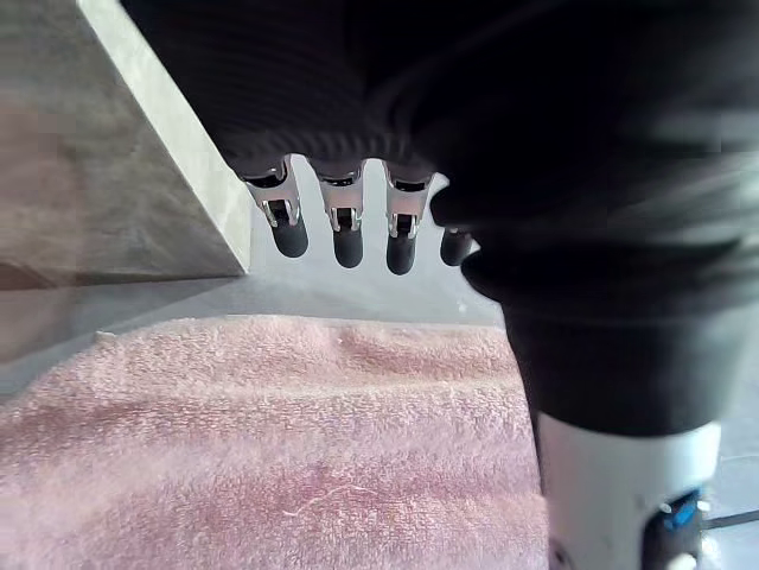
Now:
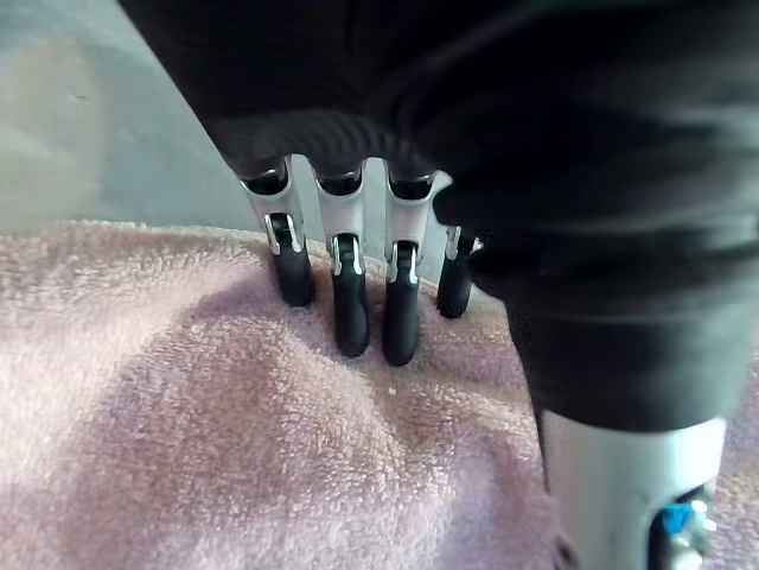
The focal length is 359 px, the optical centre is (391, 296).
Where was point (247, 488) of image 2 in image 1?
out of view
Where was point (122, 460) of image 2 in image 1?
out of view
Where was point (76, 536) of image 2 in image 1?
out of view
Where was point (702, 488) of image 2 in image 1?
on the gripper
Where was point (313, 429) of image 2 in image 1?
out of view
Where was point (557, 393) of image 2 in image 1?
on the gripper
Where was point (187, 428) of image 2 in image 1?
out of view
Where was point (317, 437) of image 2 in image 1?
out of view
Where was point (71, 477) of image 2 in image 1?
out of view
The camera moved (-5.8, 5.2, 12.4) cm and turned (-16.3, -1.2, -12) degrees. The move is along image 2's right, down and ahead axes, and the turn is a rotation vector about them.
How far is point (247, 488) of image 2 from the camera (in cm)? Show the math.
Match in image 1: out of view, so can't triangulate
Depth ≈ 9.6 cm
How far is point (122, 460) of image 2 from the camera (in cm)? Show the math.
Match in image 1: out of view, so can't triangulate
Depth ≈ 9.6 cm
